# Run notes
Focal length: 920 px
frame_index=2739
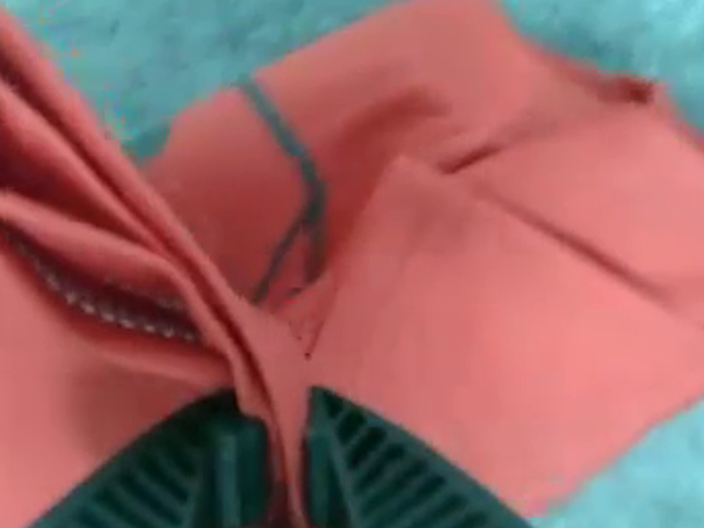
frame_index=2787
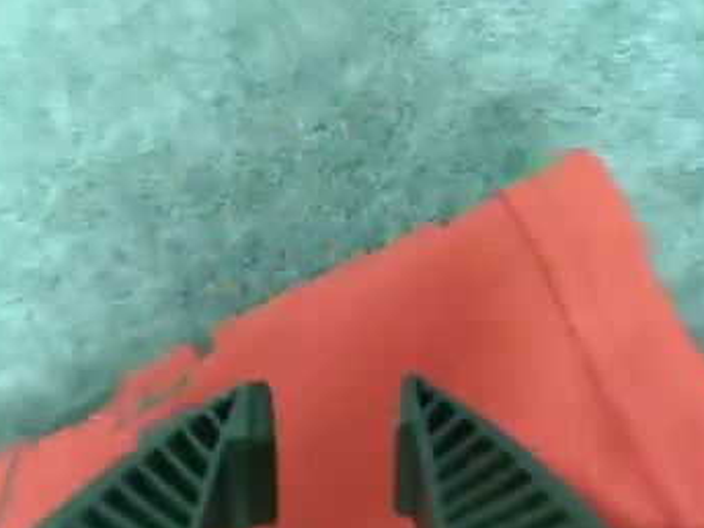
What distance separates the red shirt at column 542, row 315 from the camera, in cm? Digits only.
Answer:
18.1
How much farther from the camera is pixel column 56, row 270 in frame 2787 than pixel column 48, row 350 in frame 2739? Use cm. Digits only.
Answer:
6.5
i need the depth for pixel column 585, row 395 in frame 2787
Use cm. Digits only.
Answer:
17.9
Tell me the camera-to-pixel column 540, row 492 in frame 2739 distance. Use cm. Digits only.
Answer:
18.6
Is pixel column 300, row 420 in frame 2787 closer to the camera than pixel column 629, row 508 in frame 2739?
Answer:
Yes.
